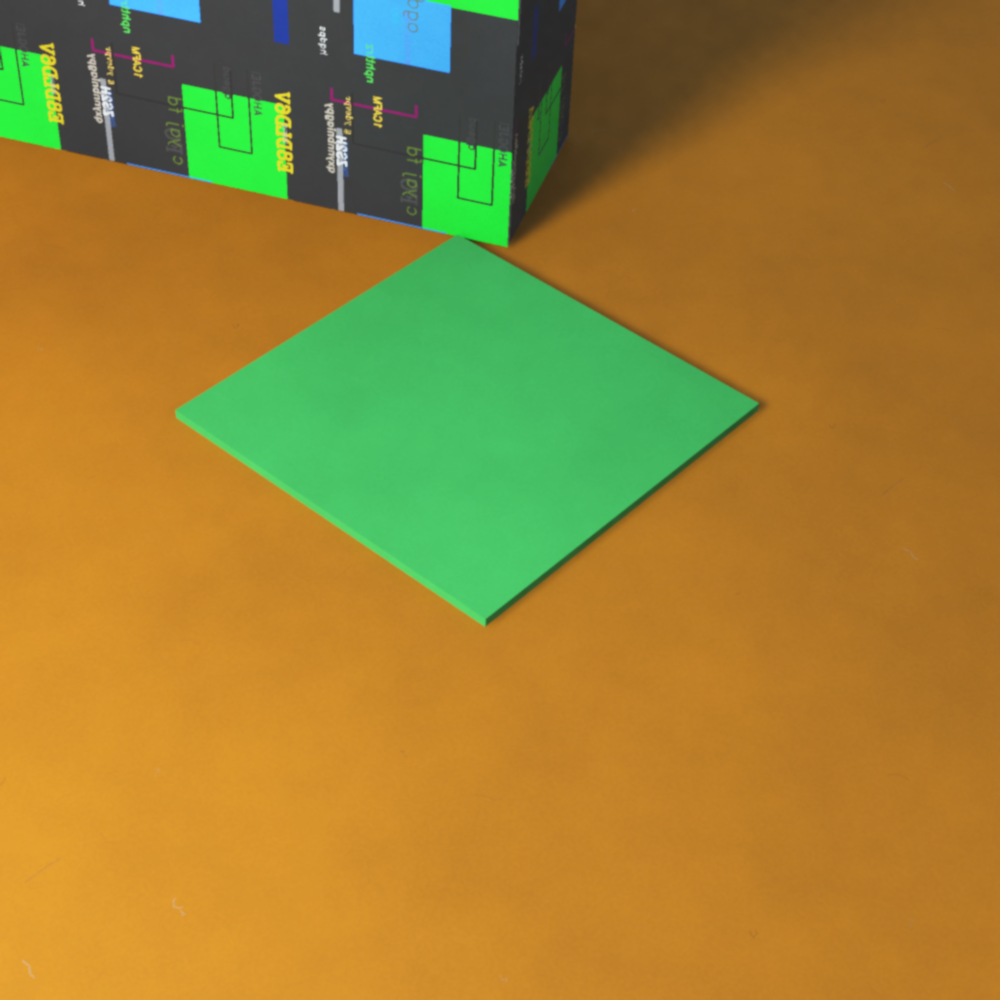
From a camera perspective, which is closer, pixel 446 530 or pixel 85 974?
pixel 85 974

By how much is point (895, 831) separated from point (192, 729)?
0.152 meters

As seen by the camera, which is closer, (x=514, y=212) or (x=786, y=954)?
(x=786, y=954)

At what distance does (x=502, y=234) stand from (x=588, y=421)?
0.080 m

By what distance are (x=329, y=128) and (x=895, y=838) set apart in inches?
10.17

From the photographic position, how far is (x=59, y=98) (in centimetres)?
58.9

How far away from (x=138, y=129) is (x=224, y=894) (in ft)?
0.857

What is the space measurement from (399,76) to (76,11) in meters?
0.095

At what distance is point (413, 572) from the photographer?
0.477 metres

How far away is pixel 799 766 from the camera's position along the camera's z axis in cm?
44.1

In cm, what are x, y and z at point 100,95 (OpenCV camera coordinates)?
(-11.5, -11.6, 58.4)

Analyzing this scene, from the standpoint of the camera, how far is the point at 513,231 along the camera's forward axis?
57.7 centimetres

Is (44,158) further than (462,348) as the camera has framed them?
Yes

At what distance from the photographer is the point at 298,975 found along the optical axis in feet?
1.306

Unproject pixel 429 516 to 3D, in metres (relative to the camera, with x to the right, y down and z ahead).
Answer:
(-0.017, 0.004, 0.490)

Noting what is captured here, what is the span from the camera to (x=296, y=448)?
50.6 centimetres

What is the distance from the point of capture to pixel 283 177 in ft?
1.911

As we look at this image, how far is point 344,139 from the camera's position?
56.7cm

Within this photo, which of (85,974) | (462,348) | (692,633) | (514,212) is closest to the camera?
(85,974)

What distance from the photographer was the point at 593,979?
1.311ft

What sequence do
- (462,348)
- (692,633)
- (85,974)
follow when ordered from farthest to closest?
1. (462,348)
2. (692,633)
3. (85,974)

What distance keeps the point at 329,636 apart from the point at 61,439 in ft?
0.316

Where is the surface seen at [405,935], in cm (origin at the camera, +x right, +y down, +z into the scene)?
(-1.9, 8.7, 40.6)
